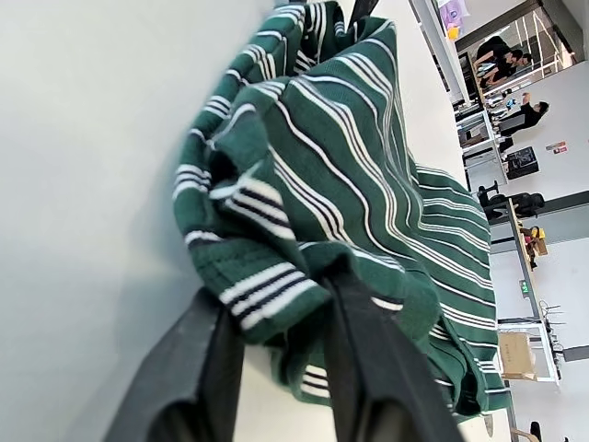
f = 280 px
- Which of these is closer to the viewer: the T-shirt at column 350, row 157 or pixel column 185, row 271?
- Pixel column 185, row 271, I think.
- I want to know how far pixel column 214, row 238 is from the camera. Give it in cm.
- Roughly 7.7 cm from the viewpoint.
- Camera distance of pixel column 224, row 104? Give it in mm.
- Its depth is about 113 mm.
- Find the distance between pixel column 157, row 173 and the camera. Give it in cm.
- It's 10.0 cm away.
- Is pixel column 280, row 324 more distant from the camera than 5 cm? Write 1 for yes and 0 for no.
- 1
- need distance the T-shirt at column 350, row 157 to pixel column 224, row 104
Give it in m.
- Roughly 0.064 m in a straight line.
